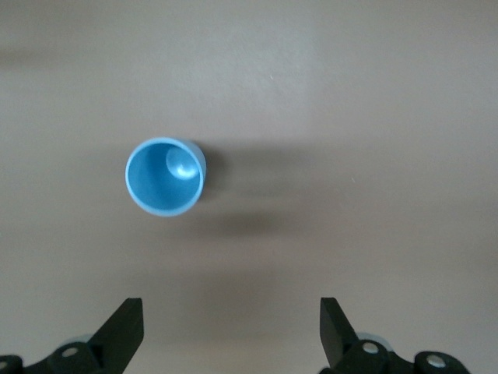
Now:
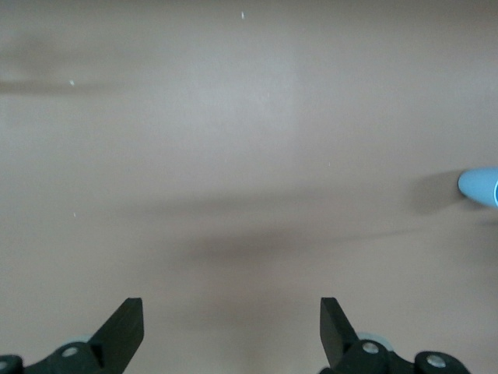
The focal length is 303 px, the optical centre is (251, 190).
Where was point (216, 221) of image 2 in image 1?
[193, 252]
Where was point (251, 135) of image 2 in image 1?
[244, 139]
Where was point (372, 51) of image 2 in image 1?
[428, 21]
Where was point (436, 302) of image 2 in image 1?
[474, 358]
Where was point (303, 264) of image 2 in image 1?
[306, 308]
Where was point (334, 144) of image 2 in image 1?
[360, 155]
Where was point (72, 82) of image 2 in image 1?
out of view
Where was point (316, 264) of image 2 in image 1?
hidden
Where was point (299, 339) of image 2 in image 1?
out of view
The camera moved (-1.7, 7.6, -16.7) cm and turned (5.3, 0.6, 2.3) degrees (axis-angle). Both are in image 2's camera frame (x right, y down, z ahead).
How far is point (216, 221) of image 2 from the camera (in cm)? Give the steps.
Same point in image 1: (193, 252)
Lens distortion: small
Without the rotation = (193, 252) rotated by (-5.3, -0.6, -2.3) degrees = (191, 284)
Shift in y = 284 - 221 = 63 px
Pixels from centre = 284 - 190 = 94 px
Depth = (focal length * move down - pixels from centre * move ahead) / shift = (303 * 7.6 - 94 * (-16.7)) / 63 = (2302.8 - (-1569.8)) / 63 = 3872.6 / 63 = 61.5 cm
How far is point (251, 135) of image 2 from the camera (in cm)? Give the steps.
Same point in image 1: (244, 139)
Lens distortion: small
Without the rotation = (244, 139) rotated by (-5.3, -0.6, -2.3) degrees = (239, 168)
Shift in y = 168 - 135 = 33 px
Pixels from centre = 168 - 190 = -22 px
Depth = (focal length * move down - pixels from centre * move ahead) / shift = (303 * 7.6 - (-22) * (-16.7)) / 33 = (2302.8 - 367.4) / 33 = 1935.4 / 33 = 58.6 cm
